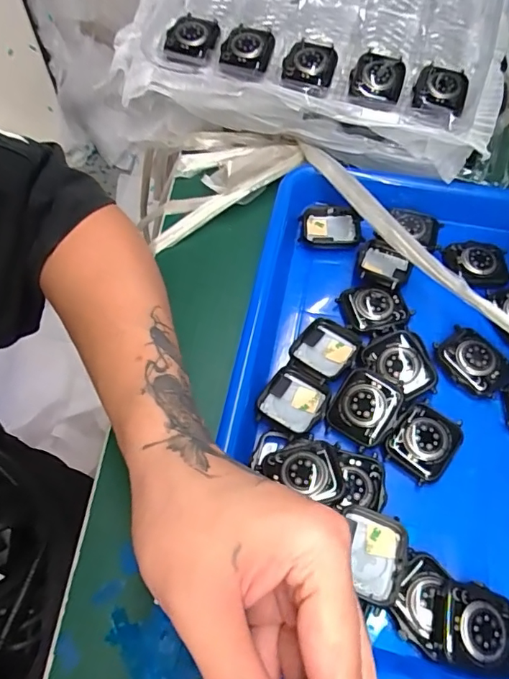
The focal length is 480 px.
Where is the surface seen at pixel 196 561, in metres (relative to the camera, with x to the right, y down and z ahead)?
(-0.020, 0.078, 0.170)

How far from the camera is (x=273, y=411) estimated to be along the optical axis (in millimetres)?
296

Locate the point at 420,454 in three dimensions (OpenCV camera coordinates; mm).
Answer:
(96, 67, 281)

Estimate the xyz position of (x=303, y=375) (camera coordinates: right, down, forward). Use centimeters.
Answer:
(3.1, 2.3, 31.0)

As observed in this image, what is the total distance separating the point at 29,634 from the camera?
1.058ft

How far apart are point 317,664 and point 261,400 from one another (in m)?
0.161

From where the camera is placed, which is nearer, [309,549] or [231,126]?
[309,549]

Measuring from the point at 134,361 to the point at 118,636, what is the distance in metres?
0.143

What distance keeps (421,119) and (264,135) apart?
0.420 ft

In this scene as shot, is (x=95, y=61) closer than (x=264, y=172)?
No

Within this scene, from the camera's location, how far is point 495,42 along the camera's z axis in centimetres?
38.8

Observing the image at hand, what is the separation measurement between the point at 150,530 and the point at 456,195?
0.324 meters

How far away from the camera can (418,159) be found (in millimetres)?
360

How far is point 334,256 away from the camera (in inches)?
14.55

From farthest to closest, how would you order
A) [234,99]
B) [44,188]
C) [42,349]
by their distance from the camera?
[42,349] → [234,99] → [44,188]

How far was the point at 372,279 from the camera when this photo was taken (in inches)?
13.22

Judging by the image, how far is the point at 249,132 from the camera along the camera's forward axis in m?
0.410

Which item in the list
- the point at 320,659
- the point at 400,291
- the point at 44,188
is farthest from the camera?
the point at 400,291

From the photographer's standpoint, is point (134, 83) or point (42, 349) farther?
point (42, 349)

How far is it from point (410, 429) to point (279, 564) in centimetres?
14.9

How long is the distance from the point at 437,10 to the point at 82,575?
488mm

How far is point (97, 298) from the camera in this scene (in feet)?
0.914

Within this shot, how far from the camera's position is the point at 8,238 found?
294 millimetres
